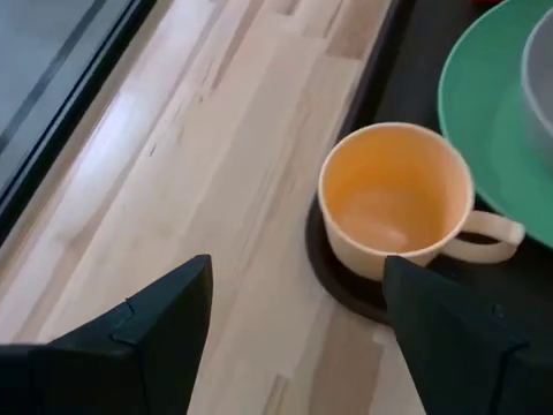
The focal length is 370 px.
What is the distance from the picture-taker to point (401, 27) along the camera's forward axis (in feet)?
1.229

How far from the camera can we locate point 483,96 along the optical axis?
31.4 centimetres

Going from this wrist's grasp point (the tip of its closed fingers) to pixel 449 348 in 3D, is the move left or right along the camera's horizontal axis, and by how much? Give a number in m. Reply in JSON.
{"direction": "right", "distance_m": 0.027}

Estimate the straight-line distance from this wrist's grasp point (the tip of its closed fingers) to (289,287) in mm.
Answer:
195

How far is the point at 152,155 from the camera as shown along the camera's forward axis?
0.376 metres

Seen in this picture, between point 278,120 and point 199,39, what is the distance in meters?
0.153

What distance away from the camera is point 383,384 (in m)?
0.262

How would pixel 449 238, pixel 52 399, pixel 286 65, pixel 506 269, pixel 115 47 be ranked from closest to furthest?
pixel 52 399
pixel 449 238
pixel 506 269
pixel 286 65
pixel 115 47

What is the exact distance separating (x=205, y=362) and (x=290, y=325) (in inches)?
2.88

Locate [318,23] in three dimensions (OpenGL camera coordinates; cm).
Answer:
(4.5, 19.8, -40.2)

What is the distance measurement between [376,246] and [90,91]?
0.354 m

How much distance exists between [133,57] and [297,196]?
274mm

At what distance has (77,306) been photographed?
0.328 metres

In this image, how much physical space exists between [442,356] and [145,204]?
0.322m

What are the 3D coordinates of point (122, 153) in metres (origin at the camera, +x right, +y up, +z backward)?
(-0.160, 0.056, -0.384)

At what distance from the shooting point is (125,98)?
1.354 feet

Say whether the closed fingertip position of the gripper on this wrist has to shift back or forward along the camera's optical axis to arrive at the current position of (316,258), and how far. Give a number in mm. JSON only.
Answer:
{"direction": "forward", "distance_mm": 177}

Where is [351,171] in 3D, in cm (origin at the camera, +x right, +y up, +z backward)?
(5.3, 2.5, -26.3)

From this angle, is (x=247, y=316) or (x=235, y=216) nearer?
(x=247, y=316)

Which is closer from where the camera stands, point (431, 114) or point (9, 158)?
point (431, 114)

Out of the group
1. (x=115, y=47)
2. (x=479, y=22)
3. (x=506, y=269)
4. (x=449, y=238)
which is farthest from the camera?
(x=115, y=47)

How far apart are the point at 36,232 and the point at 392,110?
1.198 ft

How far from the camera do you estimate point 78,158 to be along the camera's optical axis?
39.2 centimetres

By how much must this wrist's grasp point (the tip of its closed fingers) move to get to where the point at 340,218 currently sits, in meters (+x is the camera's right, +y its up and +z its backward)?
(0.042, 0.011, -0.184)

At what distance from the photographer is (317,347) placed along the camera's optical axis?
0.279 m

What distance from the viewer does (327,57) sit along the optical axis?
0.382 metres
